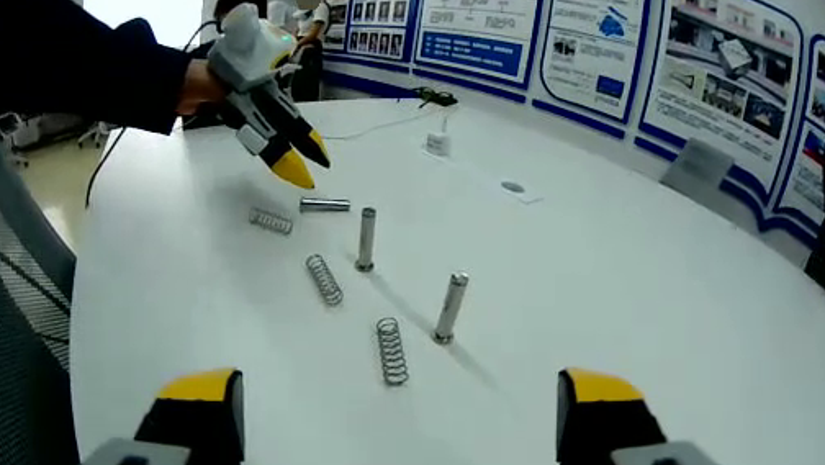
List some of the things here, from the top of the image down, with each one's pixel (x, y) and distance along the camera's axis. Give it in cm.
white power adapter: [439, 144], 61.1 cm
silver metal pin: [306, 203], 37.3 cm
metal spring: [262, 218], 34.1 cm
silver metal pin: [364, 262], 29.9 cm
metal spring: [316, 266], 28.4 cm
silver metal pin: [457, 285], 21.4 cm
metal spring: [388, 334], 22.8 cm

